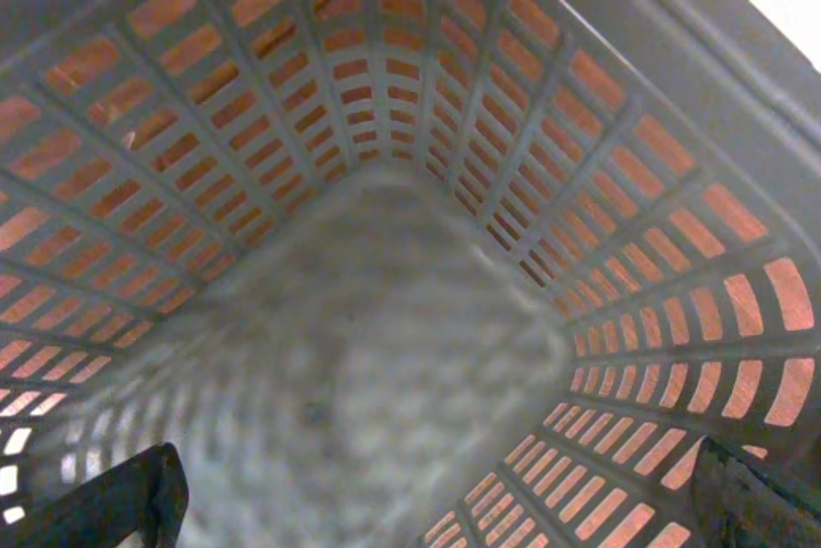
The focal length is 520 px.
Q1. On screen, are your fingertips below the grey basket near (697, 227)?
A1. yes

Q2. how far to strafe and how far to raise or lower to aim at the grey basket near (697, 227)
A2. 101 mm to the right, 4 mm up

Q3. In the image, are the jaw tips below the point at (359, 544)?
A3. no

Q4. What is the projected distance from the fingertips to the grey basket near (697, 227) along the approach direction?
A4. 122 mm

